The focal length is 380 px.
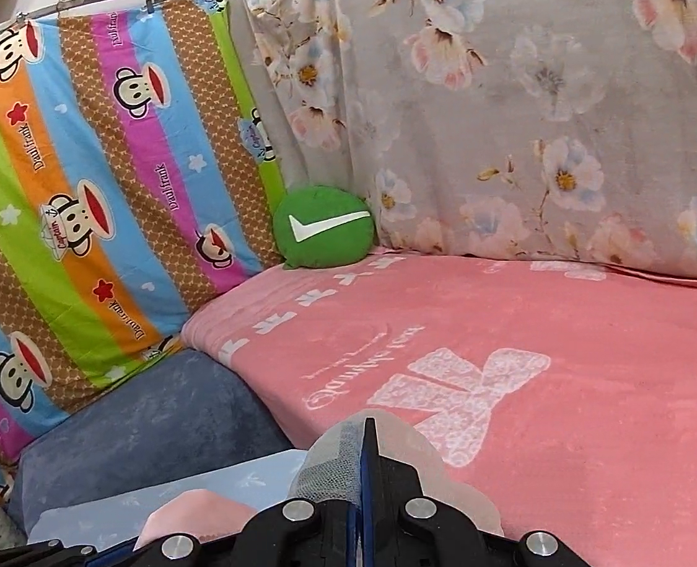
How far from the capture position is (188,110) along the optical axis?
1.067 m

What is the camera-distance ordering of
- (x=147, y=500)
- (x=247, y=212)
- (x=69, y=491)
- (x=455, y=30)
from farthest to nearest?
(x=247, y=212), (x=455, y=30), (x=69, y=491), (x=147, y=500)

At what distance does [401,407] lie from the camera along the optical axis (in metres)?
0.558

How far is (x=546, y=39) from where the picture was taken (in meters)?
0.617

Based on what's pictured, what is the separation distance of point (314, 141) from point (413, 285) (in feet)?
2.084

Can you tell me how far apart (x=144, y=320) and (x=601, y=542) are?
3.930 ft

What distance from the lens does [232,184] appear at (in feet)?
3.995

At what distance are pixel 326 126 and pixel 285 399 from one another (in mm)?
898

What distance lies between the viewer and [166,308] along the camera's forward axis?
110.5 cm

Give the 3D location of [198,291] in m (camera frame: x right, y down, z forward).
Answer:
(-0.482, 0.014, 1.174)

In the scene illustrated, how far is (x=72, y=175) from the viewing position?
2.717 ft

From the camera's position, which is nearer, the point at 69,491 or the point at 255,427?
the point at 69,491

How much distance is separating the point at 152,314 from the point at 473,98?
1.076 metres

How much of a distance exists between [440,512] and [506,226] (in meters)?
0.982

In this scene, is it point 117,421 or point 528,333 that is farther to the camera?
point 117,421

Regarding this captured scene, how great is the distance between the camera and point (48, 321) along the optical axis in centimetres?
82.4

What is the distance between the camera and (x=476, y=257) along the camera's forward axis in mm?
1090

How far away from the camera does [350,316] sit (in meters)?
0.910

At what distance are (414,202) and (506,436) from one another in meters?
0.821

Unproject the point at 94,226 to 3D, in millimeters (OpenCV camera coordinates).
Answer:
(-707, -186, 900)

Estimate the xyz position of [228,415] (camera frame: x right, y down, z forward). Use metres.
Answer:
(-0.291, 0.309, 0.848)

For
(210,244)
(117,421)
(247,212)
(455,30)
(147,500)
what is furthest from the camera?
(247,212)

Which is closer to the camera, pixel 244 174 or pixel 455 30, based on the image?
pixel 455 30
